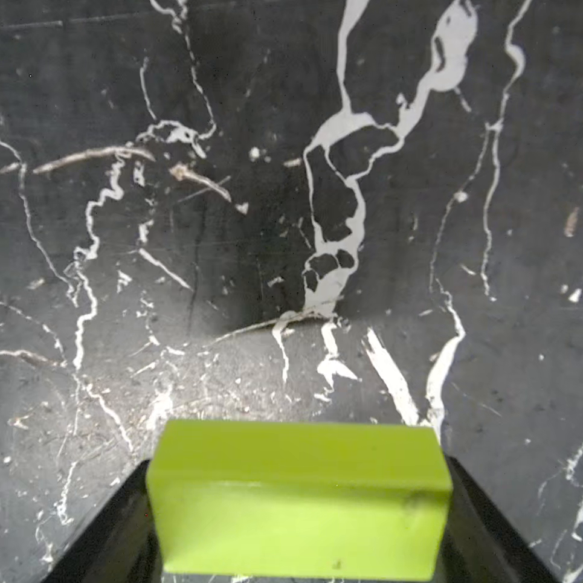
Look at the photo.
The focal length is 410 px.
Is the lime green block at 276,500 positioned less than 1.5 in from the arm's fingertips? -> yep
